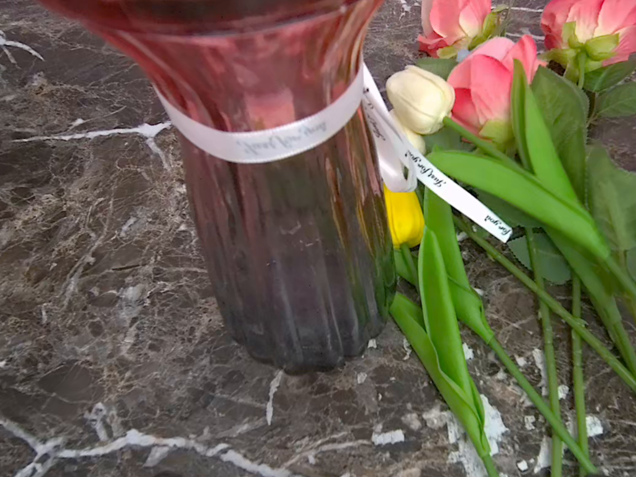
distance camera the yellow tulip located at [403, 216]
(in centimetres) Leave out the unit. 25.7
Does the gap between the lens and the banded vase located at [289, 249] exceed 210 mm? no
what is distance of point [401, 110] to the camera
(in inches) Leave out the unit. 10.7
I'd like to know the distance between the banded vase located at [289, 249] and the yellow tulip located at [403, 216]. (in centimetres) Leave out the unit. 12.4
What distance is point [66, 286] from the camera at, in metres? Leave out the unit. 0.294
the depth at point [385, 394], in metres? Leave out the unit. 0.237
